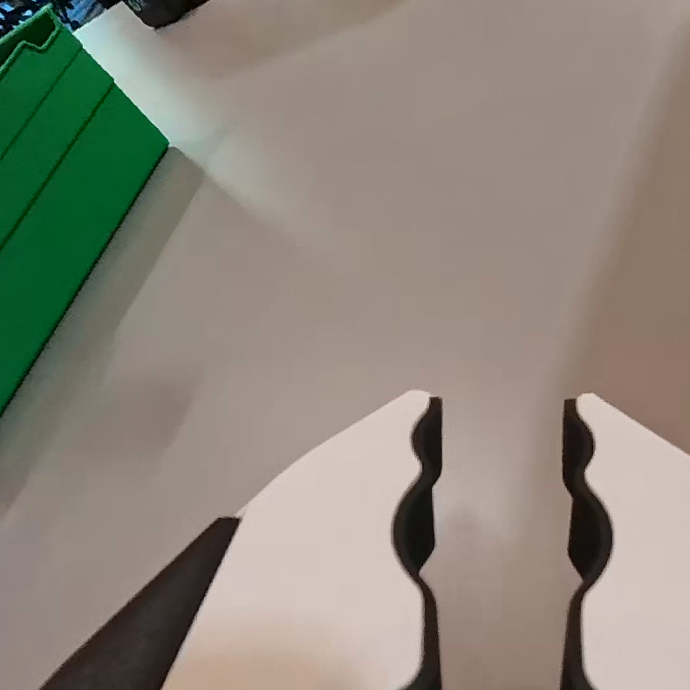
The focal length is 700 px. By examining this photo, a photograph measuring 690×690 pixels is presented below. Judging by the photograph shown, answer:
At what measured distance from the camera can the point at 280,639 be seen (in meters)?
0.08

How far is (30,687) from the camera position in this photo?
0.31 m

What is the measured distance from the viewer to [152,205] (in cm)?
54.5

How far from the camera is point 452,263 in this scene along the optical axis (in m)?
0.28

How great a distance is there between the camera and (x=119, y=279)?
0.51 meters

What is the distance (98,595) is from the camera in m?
0.32

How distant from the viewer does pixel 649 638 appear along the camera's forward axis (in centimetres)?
6.8
